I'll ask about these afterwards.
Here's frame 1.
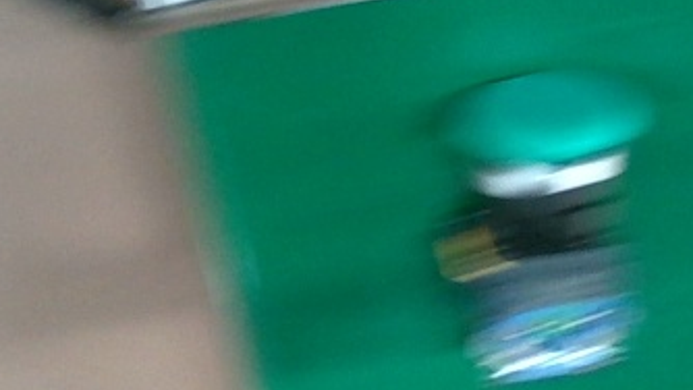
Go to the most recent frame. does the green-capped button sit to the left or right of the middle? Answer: right
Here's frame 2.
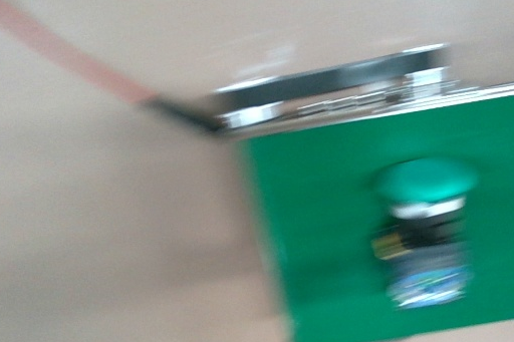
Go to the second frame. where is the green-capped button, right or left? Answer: right
